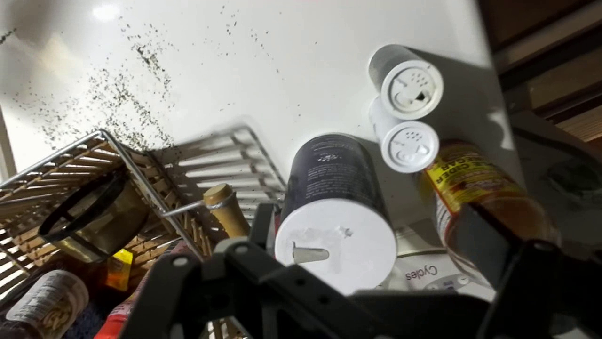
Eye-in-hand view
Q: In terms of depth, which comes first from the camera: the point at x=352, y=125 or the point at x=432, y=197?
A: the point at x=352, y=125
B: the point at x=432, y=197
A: B
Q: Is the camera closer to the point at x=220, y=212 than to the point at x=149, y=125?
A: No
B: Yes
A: B
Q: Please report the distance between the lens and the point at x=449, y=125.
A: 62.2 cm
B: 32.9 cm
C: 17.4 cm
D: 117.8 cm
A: B
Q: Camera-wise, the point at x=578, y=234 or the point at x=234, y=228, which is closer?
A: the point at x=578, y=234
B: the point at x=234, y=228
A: B
